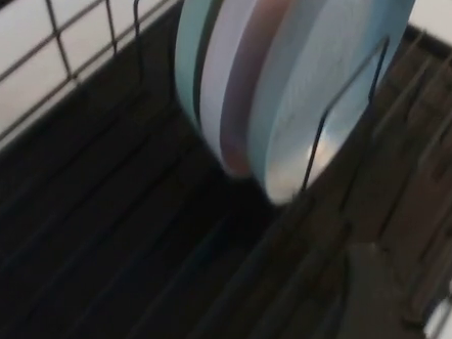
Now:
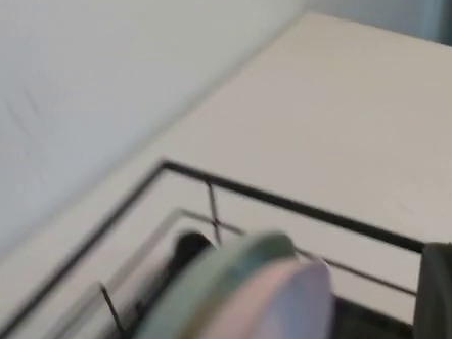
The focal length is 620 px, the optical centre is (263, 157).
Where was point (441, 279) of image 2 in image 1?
on the gripper
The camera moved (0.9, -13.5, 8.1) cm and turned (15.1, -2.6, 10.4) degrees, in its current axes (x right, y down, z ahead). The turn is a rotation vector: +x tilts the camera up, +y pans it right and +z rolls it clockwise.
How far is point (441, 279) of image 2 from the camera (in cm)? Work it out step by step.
Match in image 1: it moves with the camera, so can't triangulate
Depth ≈ 9.9 cm
